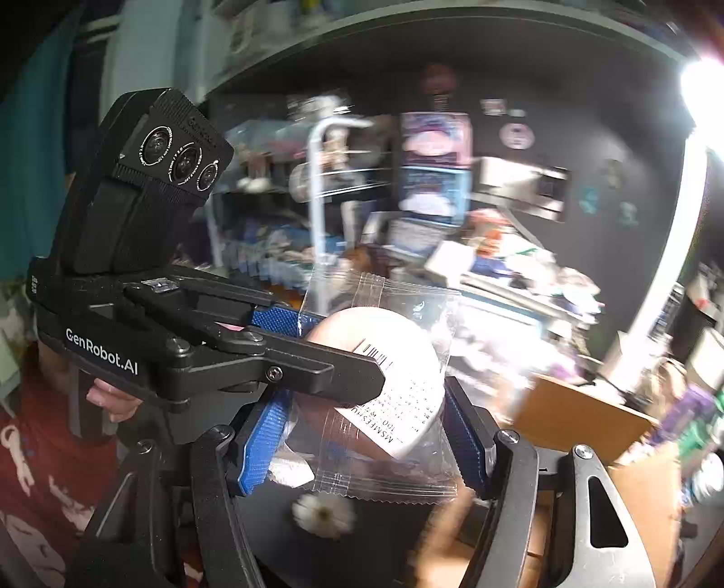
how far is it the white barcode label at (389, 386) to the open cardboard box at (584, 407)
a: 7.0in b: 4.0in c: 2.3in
a
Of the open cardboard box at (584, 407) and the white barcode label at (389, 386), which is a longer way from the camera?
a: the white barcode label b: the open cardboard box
b
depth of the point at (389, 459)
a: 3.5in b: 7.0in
a
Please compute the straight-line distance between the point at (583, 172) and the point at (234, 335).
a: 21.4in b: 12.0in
a
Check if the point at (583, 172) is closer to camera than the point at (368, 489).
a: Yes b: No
b
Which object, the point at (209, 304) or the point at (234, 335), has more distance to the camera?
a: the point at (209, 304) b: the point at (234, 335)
a
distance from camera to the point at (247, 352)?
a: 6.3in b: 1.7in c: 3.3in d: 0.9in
c
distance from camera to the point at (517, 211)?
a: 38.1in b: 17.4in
b
